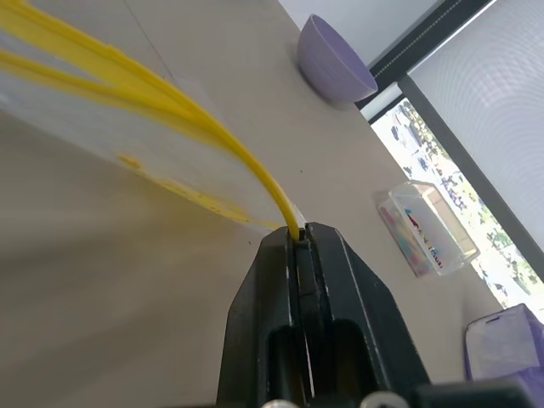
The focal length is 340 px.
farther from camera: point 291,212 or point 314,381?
point 291,212
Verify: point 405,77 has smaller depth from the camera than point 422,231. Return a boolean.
false
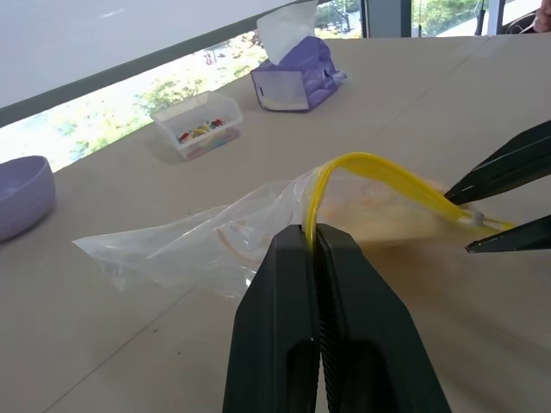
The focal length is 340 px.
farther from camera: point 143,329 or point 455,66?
point 455,66
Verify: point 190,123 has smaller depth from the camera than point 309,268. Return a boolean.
false
